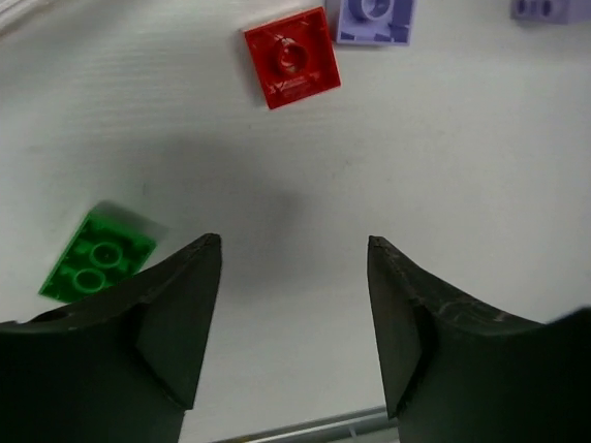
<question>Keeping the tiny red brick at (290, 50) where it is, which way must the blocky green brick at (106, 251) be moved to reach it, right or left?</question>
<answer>right</answer>
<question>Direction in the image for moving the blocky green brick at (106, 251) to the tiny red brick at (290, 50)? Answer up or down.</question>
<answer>up</answer>
